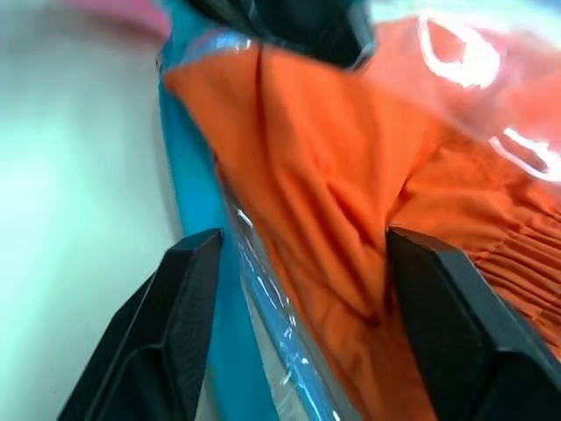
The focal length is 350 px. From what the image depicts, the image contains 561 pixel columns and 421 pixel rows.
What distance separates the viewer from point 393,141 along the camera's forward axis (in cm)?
10.8

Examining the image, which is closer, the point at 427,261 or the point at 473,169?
the point at 427,261

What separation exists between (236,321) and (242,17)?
72 millimetres

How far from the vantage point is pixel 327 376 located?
8.8cm

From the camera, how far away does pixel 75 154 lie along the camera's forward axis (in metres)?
0.13

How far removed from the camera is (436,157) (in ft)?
0.38

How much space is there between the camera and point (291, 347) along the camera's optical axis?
0.294ft

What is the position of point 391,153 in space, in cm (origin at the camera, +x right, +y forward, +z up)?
(3.5, 10.6, 1.7)

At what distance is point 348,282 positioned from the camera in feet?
0.30

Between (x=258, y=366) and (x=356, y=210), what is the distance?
49 millimetres

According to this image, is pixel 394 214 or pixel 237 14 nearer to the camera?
pixel 237 14

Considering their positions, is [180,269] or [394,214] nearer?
[180,269]

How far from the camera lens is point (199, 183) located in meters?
0.11

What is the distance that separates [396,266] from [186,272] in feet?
0.18

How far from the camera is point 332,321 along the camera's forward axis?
0.298 feet

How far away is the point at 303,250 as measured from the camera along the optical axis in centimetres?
9.7

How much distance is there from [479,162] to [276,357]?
89 millimetres

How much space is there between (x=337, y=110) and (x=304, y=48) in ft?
0.13

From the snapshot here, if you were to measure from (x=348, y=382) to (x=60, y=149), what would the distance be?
131mm

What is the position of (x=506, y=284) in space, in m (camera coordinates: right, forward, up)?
(0.063, 0.094, -0.020)

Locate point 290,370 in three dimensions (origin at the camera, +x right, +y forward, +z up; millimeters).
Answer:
(4, 88, -41)
